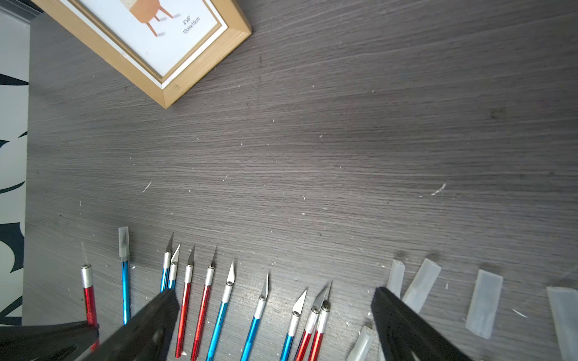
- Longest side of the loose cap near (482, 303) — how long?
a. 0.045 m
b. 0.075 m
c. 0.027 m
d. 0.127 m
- a.
